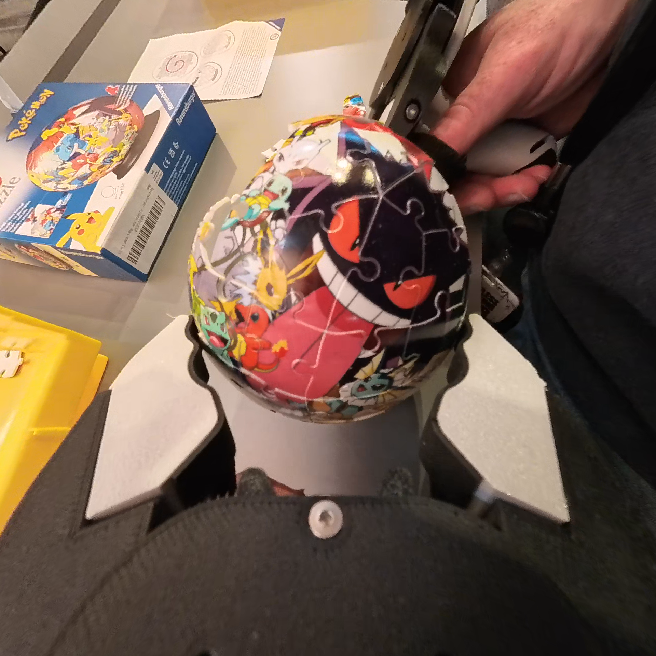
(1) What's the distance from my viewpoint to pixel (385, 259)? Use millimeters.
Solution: ~78 millimetres
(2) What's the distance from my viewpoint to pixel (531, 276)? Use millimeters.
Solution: ~213 millimetres
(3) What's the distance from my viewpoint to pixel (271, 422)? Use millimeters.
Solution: ~194 millimetres
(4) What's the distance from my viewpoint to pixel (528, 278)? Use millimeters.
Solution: ~216 millimetres
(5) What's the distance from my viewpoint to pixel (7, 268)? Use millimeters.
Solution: ~294 millimetres
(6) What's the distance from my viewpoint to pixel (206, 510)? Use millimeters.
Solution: ~50 millimetres
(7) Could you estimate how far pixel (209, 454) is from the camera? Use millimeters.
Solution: ~66 millimetres
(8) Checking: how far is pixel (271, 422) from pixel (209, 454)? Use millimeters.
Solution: ~133 millimetres
